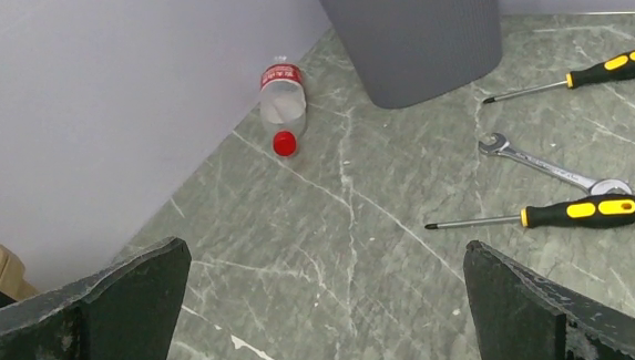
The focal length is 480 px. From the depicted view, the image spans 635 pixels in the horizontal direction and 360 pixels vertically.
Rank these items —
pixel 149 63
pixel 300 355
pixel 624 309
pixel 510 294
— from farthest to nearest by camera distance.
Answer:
pixel 149 63 > pixel 300 355 > pixel 624 309 > pixel 510 294

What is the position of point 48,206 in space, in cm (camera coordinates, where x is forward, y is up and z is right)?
(62.6, -3.4, -34.3)

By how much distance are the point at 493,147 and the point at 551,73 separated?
144 mm

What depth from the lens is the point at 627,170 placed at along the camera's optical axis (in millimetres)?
451

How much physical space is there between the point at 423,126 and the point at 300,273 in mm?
248

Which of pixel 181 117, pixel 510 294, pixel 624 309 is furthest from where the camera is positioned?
pixel 181 117

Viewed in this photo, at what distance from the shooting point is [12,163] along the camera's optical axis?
59.0cm

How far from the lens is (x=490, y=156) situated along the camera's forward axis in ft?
1.760

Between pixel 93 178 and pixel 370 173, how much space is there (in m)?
0.374

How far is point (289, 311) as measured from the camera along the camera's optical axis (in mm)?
502

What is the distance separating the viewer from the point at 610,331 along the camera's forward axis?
0.074 m

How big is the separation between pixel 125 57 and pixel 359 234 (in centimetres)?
40.3

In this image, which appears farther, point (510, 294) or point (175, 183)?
point (175, 183)

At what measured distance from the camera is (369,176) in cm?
59.4

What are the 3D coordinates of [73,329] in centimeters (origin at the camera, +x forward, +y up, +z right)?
(8.9, -2.7, -4.4)

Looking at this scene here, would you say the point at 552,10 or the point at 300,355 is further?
the point at 552,10

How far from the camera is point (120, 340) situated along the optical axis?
107 mm

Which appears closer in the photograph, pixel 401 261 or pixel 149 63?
pixel 401 261

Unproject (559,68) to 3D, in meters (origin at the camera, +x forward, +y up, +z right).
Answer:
(0.591, 0.142, 0.307)

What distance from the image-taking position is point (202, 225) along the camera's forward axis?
0.661m

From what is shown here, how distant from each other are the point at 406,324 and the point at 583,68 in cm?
39.3

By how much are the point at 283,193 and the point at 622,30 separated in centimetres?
48.7

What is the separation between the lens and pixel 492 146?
1.776 feet
